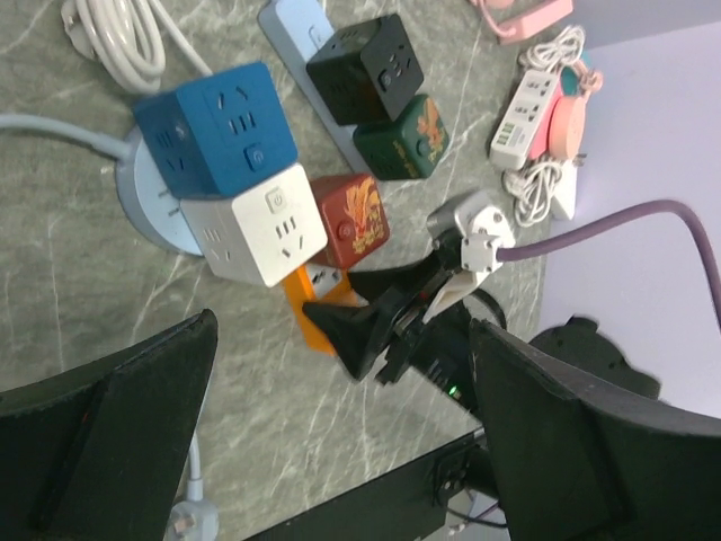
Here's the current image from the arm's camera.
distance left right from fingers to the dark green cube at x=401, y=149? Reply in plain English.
Measured left/right from the fingertips, the dark green cube at x=401, y=149 sits 3.8 centimeters to the right.
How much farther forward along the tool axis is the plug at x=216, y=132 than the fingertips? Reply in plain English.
The axial distance from the jaws to the plug at x=216, y=132 is 12.0 centimeters.
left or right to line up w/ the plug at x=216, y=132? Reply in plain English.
From the hand's current position, the plug at x=216, y=132 is to the left.
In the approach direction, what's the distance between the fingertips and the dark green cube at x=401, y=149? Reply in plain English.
The gripper's remaining advance to be level with the dark green cube at x=401, y=149 is 23.1 centimeters.
